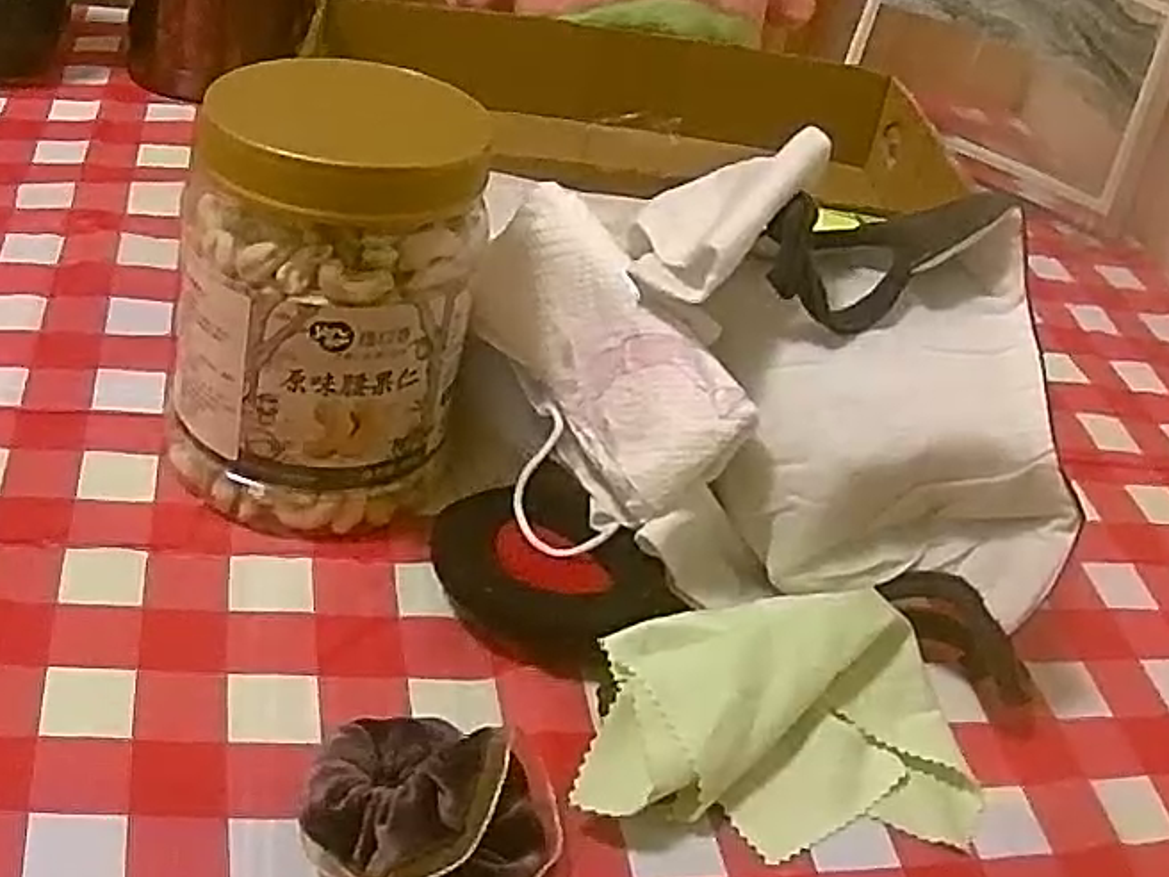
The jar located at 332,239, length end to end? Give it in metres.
0.157
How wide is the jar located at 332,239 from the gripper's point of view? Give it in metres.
0.091
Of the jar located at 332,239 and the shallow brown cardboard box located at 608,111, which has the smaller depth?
jar
